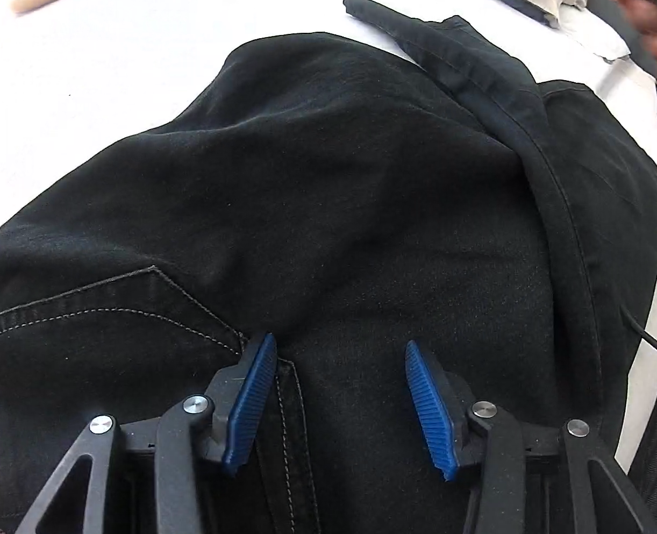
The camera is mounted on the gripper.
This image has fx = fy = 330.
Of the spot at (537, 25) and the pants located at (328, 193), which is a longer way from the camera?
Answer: spot at (537, 25)
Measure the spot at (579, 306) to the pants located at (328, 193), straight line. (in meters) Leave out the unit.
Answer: 0.123
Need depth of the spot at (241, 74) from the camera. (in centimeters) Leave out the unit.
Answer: 14.9
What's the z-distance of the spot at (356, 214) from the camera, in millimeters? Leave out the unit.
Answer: 130
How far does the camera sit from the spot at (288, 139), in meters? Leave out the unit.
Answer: 0.131
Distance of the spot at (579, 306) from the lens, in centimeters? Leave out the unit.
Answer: 11.7
